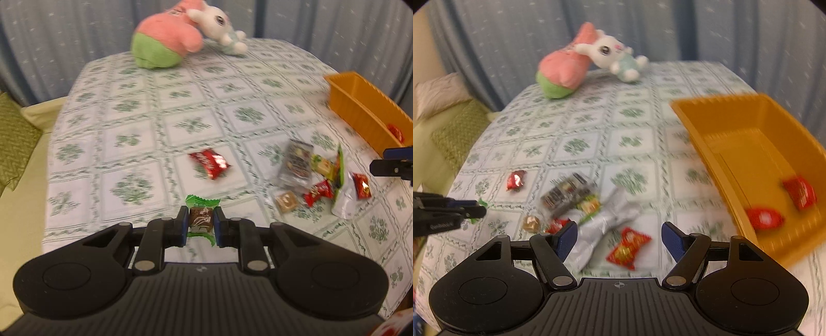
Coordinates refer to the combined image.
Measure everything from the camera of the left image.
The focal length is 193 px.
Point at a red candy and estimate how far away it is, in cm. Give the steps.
Location: (210, 161)
Edge pixels: (201, 151), (222, 173)
Apparent size = sqrt((222 - 201)^2 + (173 - 151)^2) = 30 px
Actual size ≈ 3.9 cm
Depth = focal length * actual size / apparent size = 193 * 3.9 / 30 = 25.1 cm
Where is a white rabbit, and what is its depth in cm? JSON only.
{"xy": [219, 23], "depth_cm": 38.4}
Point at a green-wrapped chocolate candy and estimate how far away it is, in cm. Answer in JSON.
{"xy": [201, 218], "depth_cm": 13.5}
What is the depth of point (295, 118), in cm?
30.9
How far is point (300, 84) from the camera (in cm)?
38.8
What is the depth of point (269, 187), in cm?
22.8
